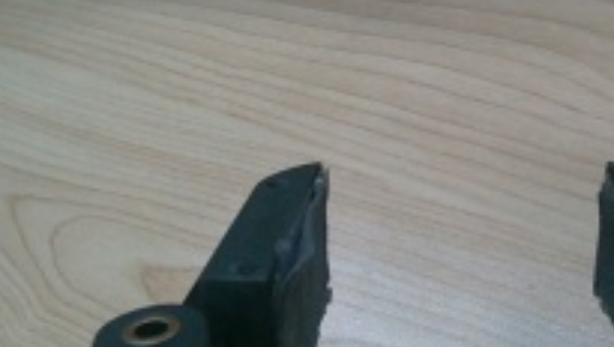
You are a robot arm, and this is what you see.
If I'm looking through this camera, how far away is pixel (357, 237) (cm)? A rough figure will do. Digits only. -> 16
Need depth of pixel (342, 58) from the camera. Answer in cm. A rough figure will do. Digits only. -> 21
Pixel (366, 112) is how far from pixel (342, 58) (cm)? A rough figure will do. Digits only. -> 3
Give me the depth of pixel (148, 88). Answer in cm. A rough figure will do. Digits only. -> 24
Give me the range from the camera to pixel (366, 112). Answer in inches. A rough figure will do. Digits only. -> 8
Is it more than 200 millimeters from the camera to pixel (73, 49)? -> yep
